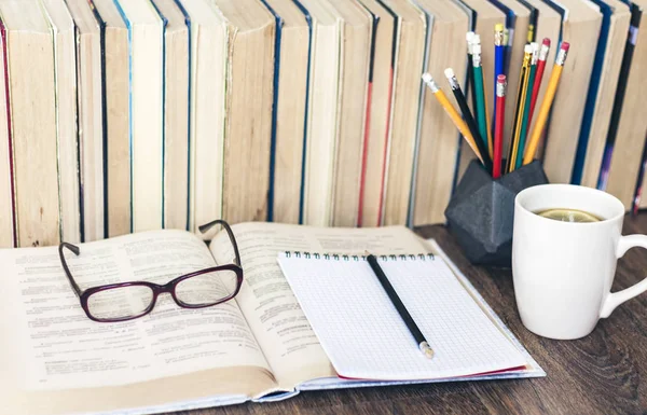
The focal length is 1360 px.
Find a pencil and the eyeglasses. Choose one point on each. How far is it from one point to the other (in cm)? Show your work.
Pencil: at (519, 108), depth: about 116.8 cm
Eyeglasses: at (149, 291), depth: about 110.8 cm
Difference across the image: about 34.6 cm
Depth difference = 116.8 - 110.8 = 6.0 cm
Distance = sqrt(difference across the image^2 + depth difference^2) = sqrt(34.6^2 + 6.0^2) = 35.1 cm
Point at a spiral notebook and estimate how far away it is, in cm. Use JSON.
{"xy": [382, 328], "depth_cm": 108.3}
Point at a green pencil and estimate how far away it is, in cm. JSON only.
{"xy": [527, 107], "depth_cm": 117.4}
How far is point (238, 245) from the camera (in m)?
1.186
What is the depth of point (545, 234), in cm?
106.5
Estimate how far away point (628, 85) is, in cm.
125.3
